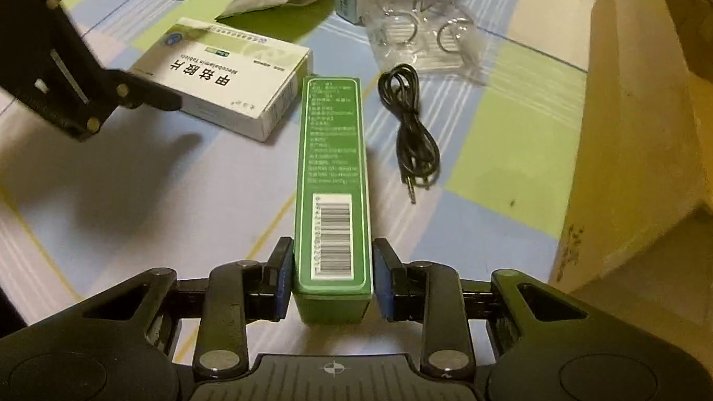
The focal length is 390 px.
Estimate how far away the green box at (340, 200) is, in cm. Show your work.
Physical size ≈ 2.6 cm
Opposite edges: (296, 200), (369, 200)
Size in pixels = 369 - 296 = 73 px
Depth = focal length × physical size / size in pixels = 390 × 2.6 / 73 = 13.9 cm
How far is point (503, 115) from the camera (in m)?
0.259
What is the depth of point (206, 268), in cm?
20.0
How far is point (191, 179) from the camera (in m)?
0.233
